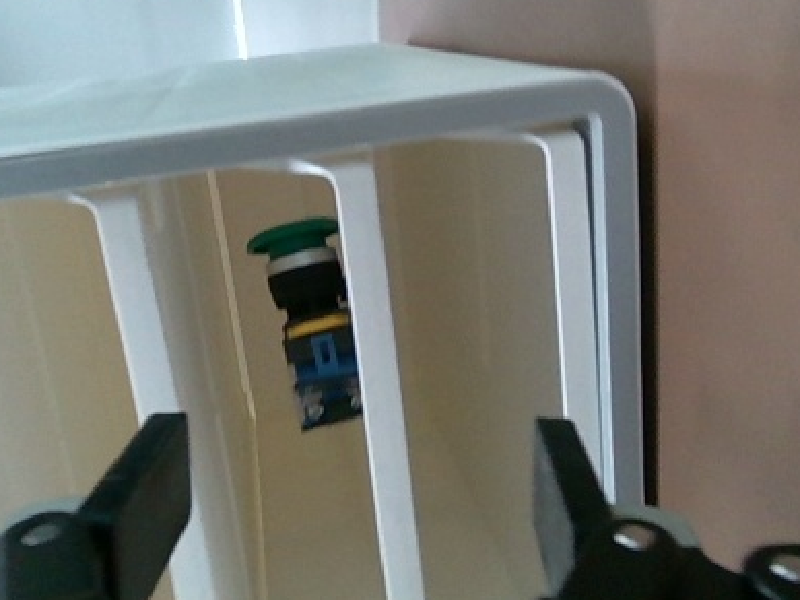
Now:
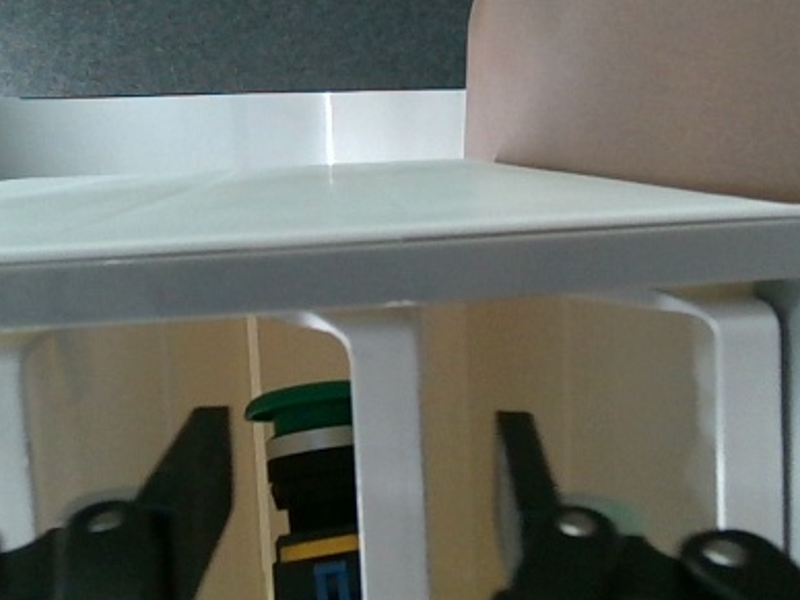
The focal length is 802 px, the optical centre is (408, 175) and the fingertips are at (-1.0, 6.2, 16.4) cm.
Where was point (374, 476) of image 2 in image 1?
[356, 266]
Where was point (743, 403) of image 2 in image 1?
[566, 195]
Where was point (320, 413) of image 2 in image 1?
[300, 241]
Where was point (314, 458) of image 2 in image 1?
[300, 272]
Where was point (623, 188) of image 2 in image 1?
[494, 65]
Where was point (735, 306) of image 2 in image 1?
[559, 135]
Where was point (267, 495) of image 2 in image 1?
[270, 300]
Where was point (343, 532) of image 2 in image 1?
[328, 314]
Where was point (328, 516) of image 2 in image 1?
[316, 307]
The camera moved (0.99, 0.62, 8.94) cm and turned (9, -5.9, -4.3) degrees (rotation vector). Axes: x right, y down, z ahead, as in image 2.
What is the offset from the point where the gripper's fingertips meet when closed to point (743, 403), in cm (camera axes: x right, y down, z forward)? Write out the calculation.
Match in image 1: (566, 195)
Lens distortion: small
Without the rotation = (566, 195) rotated by (-9, 5.9, 4.3) degrees = (651, 340)
Parallax in x = 651 - 743 = -92 px
Pixels from centre = 651 - 408 = 243 px
Depth = (focal length · move right - pixels from centre · move ahead) / parallax = (802 · 0.99 - 243 · 8.94) / (-92) = (793.98 - 2172.42) / (-92) = -1378.44 / (-92) = 15.0 cm
Right of the camera = (x - centre x) · depth / focal length = (743 - 408) · 15.0 / 802 = 6.3 cm
Down from the camera = (y - centre y) · depth / focal length = (403 - 175) · 15.0 / 802 = 4.3 cm
From the fingertips = (right, down, depth) - fingertips = (6.3, 4.3, 15.0) - (-1.0, 6.2, 16.4) = (7.3, -1.9, -1.4) cm
Is that point where the fingertips would close? no
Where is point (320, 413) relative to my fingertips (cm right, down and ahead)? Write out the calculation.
Match in image 1: (300, 241)
Lens distortion: small
Without the rotation = (300, 241) rotated by (-9, 5.9, 4.3) degrees = (372, 364)
Parallax in x = 372 - 320 = 52 px
Pixels from centre = 372 - 408 = -36 px
Depth = (focal length · move right - pixels from centre · move ahead) / parallax = (802 · 0.99 - (-36) · 8.94) / 52 = (793.98 - (-321.84)) / 52 = 1115.82 / 52 = 21.5 cm
Right of the camera = (x - centre x) · depth / focal length = (320 - 408) · 21.5 / 802 = -2.4 cm
Down from the camera = (y - centre y) · depth / focal length = (413 - 175) · 21.5 / 802 = 6.4 cm
From the fingertips = (right, down, depth) - fingertips = (-2.4, 6.4, 21.5) - (-1.0, 6.2, 16.4) = (-1.4, 0.2, 5.1) cm
Is that point where the fingertips would close? no
